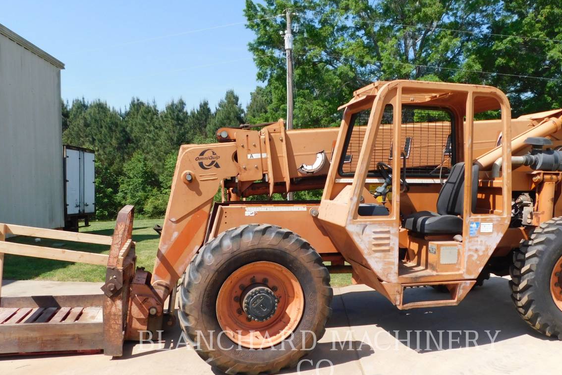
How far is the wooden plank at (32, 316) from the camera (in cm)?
462.3
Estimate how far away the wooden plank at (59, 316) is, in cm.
466.4
